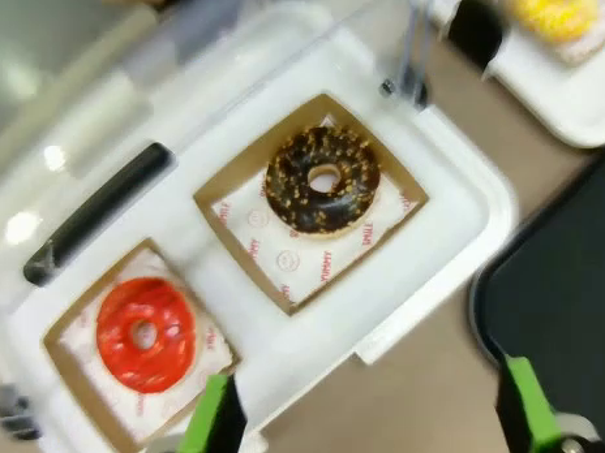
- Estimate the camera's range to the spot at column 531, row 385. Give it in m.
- 0.111 metres, roughly.
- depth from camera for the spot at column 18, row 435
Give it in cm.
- Around 36.1 centimetres.
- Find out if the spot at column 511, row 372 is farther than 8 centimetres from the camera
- yes
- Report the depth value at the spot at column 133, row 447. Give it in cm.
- That's 36.3 centimetres.
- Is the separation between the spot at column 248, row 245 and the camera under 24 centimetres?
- no
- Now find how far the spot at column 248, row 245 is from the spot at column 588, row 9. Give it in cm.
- It comes to 40.9 centimetres.
